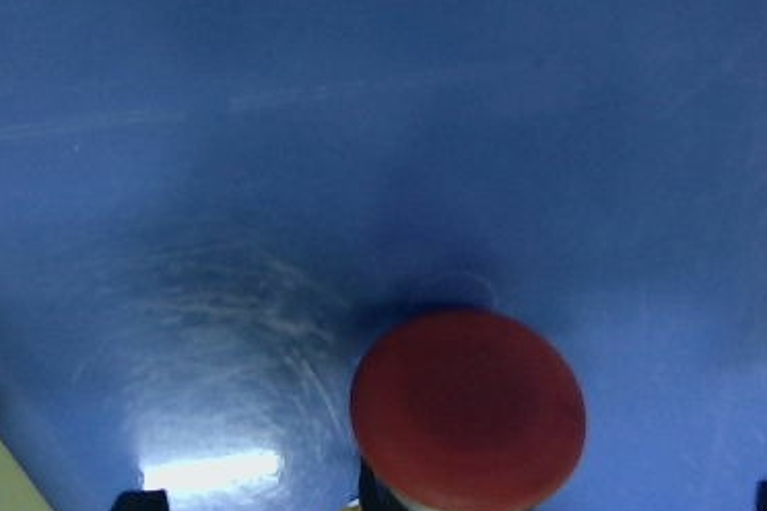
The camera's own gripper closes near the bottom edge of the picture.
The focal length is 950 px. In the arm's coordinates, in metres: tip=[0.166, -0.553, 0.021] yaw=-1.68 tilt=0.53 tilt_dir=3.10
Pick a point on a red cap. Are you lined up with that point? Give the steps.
Red cap: at (469, 411)
Where the gripper would land: (454, 504)
Offset right in the picture ≈ 0.001 m
Offset up in the picture ≈ 0.025 m
Picture right, in the arm's axes = (cos(yaw), sin(yaw)) = (cos(-1.68), sin(-1.68)) = (-0.109, -0.994)
Picture up, in the arm's axes = (-sin(yaw), cos(yaw)) = (0.994, -0.109)
Move = offset right · picture right + offset up · picture up = 0.001 · (-0.109, -0.994) + 0.025 · (0.994, -0.109) = (0.025, -0.004) m
New position = tip + move = (0.166, -0.553) + (0.025, -0.004) = (0.191, -0.557) m
Distance to move = √(0.025² + (-0.004)²) = 0.025 m
Lined up (within 0.02 m)? 0.025 ≥ 0.02, so no
